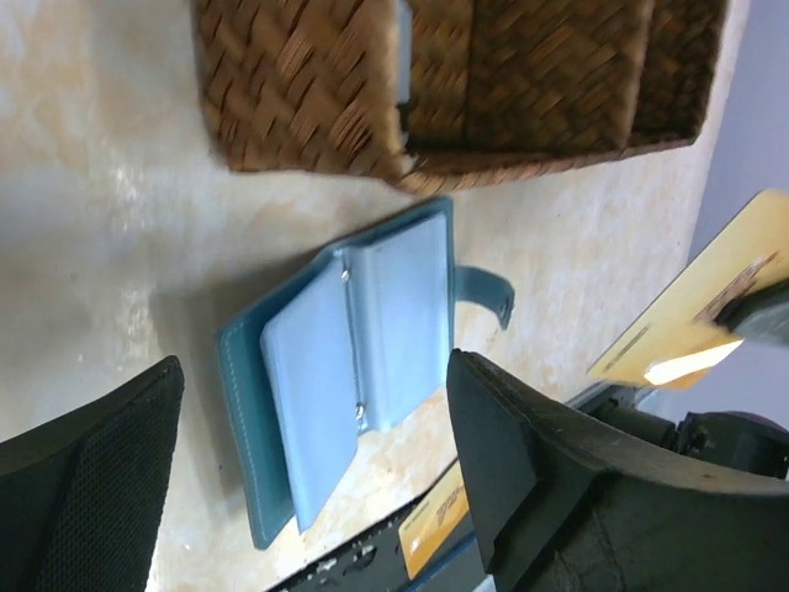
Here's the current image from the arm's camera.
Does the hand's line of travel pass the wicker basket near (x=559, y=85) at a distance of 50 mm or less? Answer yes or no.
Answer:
no
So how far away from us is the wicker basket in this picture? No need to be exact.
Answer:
235 mm
